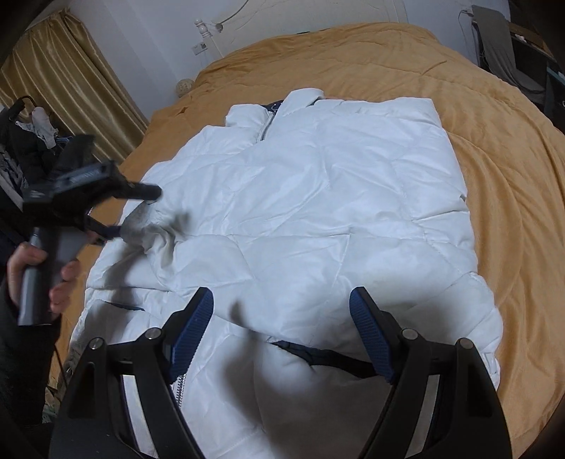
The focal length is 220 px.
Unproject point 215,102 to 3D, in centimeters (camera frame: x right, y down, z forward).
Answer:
(-25.9, -53.1, 73.5)

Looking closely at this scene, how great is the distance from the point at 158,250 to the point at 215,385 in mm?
153

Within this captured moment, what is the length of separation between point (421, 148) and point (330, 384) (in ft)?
0.639

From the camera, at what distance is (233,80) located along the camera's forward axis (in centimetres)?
87.6

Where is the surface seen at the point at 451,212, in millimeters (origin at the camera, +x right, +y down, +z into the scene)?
(127, -16, 122)

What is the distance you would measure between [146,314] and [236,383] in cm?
15.5

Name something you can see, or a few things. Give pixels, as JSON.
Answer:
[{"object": "clothes rack", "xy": [21, 141]}, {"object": "white puffer jacket", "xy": [317, 211]}, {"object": "headboard post", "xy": [201, 28]}, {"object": "orange quilt", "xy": [511, 159]}]

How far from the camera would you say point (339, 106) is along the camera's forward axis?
30.5 cm

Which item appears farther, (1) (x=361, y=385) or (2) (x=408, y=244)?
(2) (x=408, y=244)

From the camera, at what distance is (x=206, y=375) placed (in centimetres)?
13.5

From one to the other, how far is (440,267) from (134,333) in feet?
0.997

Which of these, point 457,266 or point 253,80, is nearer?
point 457,266

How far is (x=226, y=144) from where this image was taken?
1.204ft

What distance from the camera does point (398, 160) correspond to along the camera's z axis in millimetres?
153

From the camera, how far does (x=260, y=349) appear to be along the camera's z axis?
0.431 ft

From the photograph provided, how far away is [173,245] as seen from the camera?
221 millimetres

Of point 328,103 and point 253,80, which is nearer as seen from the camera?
point 328,103

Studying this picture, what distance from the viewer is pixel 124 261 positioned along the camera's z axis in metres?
0.250
